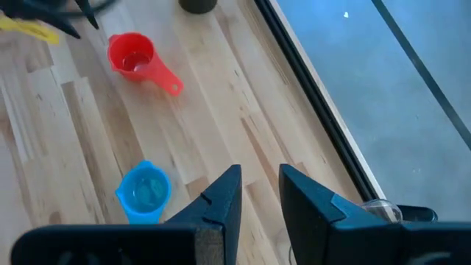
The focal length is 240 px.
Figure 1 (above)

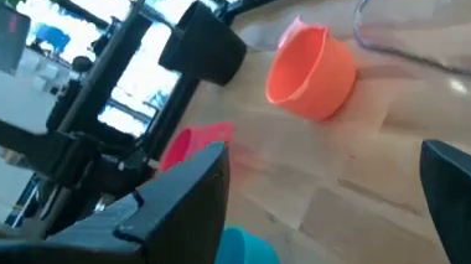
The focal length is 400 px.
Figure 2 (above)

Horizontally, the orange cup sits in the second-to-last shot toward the left.
